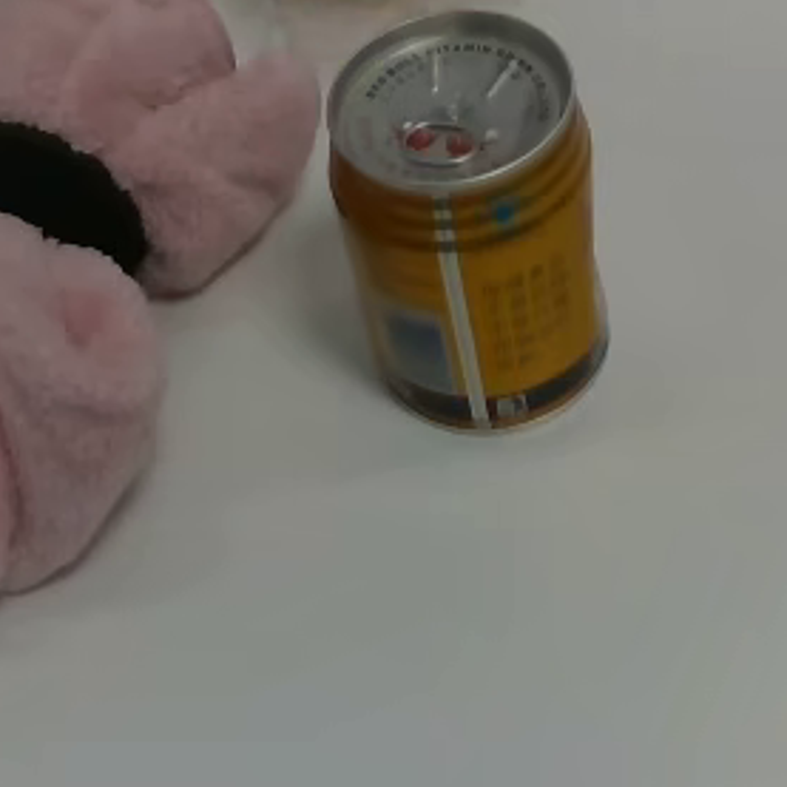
The real-world length of the can comes to approximately 100 millimeters.
The can lies at roughly 372 millimeters from the camera.
The breadth of the can is about 58 millimeters.
